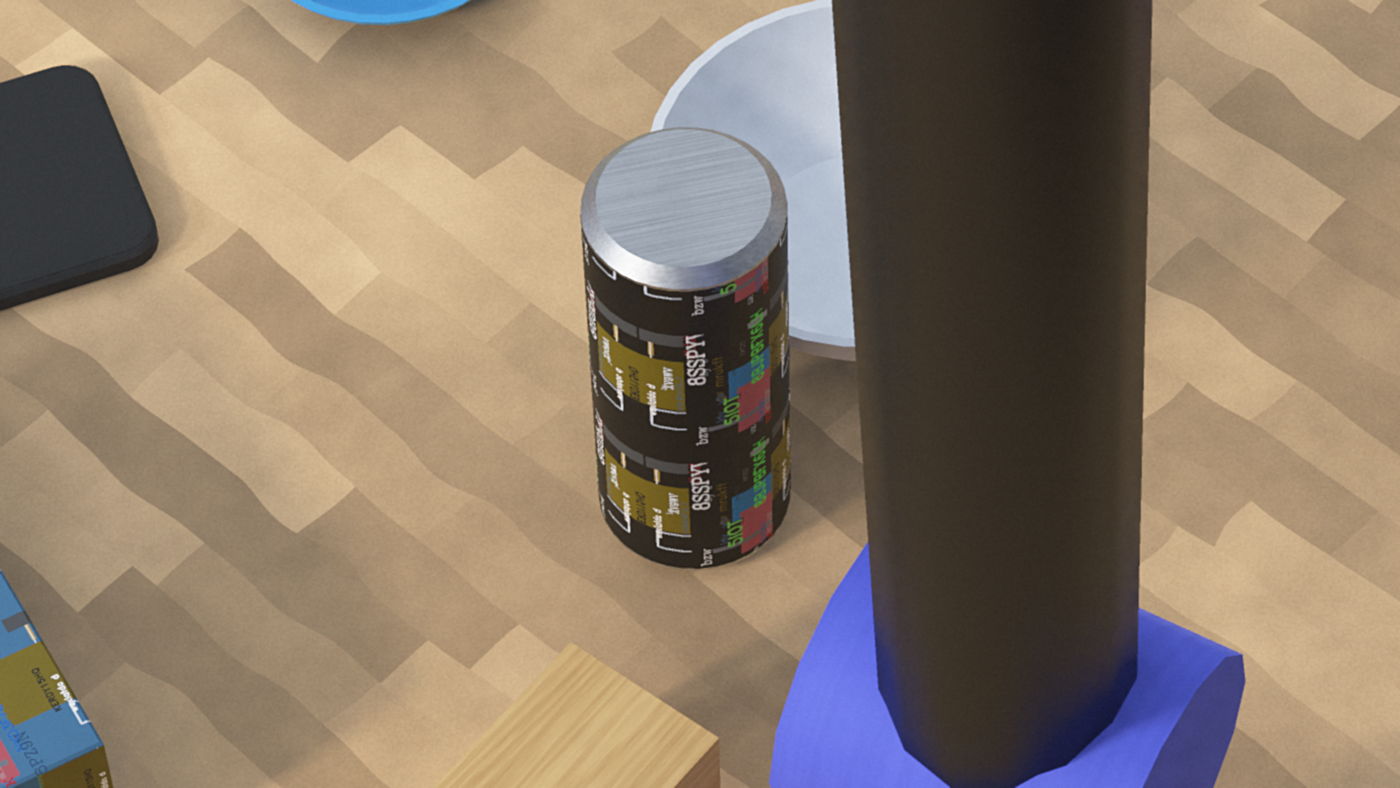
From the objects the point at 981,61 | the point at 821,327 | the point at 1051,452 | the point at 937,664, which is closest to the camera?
the point at 981,61

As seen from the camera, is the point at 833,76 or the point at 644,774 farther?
the point at 833,76

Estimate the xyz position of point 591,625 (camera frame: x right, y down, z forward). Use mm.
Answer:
(-30, 63, 1361)

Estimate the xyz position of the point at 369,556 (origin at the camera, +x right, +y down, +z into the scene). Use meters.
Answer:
(-0.091, 0.045, 1.376)

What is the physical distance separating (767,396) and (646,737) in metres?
0.100

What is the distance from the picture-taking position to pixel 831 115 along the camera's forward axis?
1.450 metres

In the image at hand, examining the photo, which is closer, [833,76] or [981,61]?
[981,61]

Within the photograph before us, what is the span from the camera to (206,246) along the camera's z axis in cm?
144.1

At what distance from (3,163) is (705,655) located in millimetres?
264

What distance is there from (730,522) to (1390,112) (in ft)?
0.826

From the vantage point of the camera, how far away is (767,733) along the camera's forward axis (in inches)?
52.71

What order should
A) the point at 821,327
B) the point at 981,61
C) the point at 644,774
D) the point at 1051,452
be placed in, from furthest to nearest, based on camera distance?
the point at 821,327
the point at 644,774
the point at 1051,452
the point at 981,61

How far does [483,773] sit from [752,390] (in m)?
0.124

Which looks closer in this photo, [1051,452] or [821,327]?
[1051,452]

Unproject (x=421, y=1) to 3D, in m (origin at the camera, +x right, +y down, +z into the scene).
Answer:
(-0.083, -0.117, 1.489)

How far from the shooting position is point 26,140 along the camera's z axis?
1456 millimetres

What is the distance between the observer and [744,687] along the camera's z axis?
1.348 m

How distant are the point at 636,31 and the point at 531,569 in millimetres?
195

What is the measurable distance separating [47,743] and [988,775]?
0.913ft

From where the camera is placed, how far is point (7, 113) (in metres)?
1.462

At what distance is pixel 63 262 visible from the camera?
4.687 feet

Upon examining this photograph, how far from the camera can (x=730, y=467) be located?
4.364ft

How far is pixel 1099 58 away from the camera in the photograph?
2.928 ft
